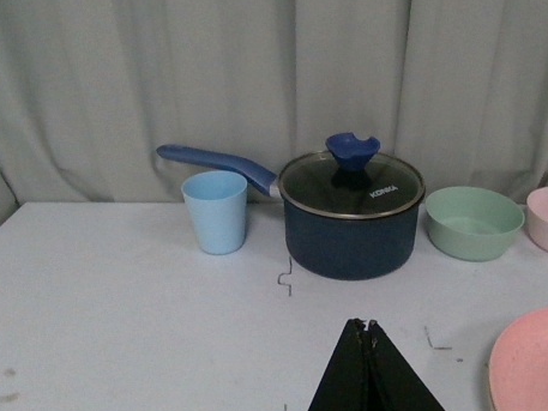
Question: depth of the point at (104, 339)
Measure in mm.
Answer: 480 mm

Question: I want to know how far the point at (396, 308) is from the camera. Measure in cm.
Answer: 49 cm

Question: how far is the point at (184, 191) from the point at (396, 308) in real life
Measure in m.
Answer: 0.27 m

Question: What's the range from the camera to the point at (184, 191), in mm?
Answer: 562 mm

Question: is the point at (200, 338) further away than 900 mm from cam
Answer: no

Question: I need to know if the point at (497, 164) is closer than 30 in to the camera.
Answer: yes

